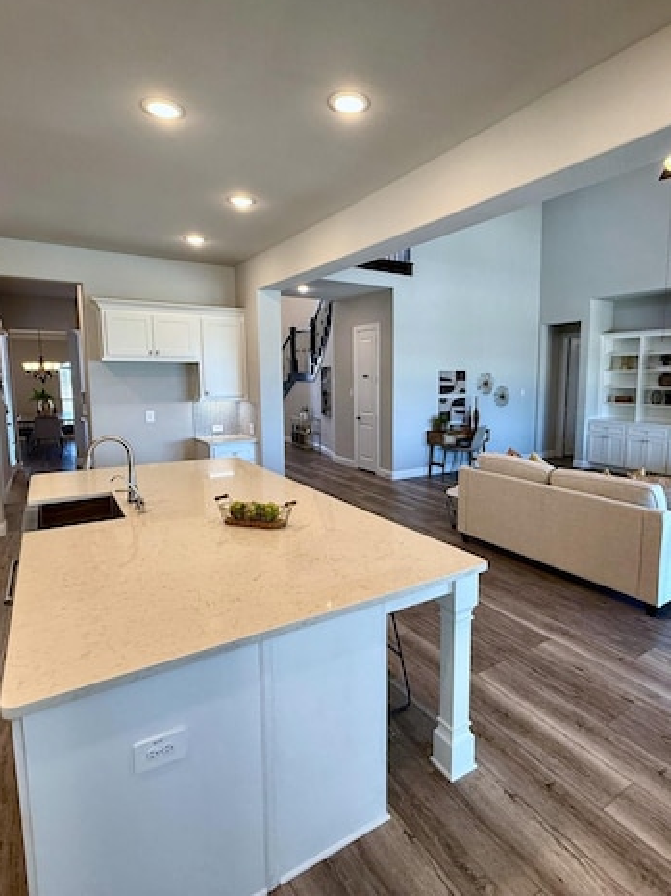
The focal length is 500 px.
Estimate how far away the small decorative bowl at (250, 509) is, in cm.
234.2
